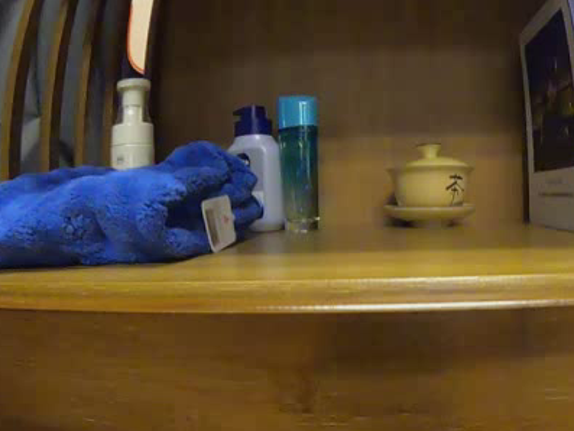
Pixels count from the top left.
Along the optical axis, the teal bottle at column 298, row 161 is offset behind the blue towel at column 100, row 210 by 9.4 inches.
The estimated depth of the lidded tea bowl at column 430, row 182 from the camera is 17.7 inches.
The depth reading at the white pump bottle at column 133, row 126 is 19.3 inches.
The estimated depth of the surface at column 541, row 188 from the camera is 17.2 inches.
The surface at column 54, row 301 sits 7.5 inches from the camera.
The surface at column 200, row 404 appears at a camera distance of 6.9 inches.
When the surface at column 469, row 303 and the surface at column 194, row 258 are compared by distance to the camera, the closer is the surface at column 469, row 303.
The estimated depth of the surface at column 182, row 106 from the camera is 23.9 inches.
